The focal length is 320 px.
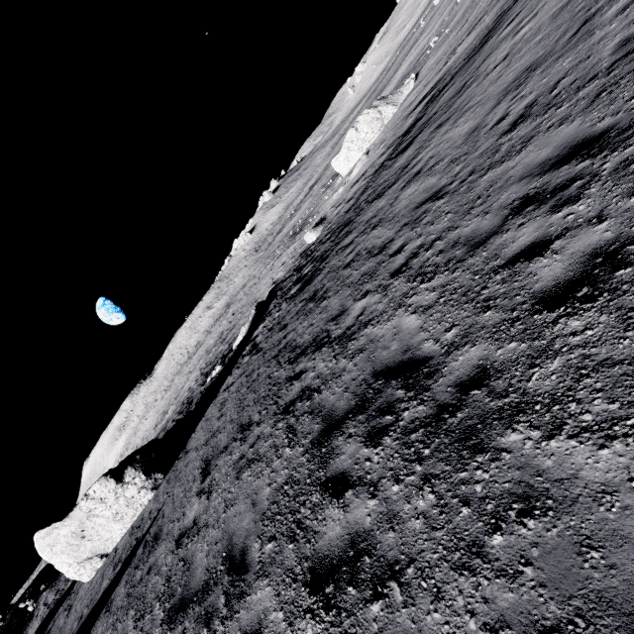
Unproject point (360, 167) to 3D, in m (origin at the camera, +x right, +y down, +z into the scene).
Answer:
(3.34, -11.54, 24.55)

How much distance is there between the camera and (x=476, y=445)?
317 centimetres

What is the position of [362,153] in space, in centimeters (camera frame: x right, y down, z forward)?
(399, -1451, 2805)

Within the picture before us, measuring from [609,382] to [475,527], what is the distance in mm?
1624

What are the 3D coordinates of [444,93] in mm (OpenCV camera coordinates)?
(6174, -10835, 15375)

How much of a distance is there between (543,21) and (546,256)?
1075 centimetres

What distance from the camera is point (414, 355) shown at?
4965 millimetres

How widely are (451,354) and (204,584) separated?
5.71m

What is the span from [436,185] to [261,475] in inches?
338

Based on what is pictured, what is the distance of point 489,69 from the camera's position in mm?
11352

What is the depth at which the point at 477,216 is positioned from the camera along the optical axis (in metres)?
5.96

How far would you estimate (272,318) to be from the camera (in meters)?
17.1

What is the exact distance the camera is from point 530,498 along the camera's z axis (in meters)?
2.51

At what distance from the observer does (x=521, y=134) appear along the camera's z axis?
6.57m

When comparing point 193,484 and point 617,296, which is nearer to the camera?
point 617,296

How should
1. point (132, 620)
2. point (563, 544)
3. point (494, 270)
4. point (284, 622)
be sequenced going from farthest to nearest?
point (132, 620) → point (494, 270) → point (284, 622) → point (563, 544)

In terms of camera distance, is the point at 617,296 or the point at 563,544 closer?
the point at 563,544

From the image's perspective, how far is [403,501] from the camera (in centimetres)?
341

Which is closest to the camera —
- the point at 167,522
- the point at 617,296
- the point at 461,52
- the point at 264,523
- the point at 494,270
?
the point at 617,296

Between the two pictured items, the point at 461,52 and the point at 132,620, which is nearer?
the point at 132,620

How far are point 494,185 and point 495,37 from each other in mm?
12389

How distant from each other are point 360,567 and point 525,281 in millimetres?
3822

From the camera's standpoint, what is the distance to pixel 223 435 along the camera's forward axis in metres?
10.5
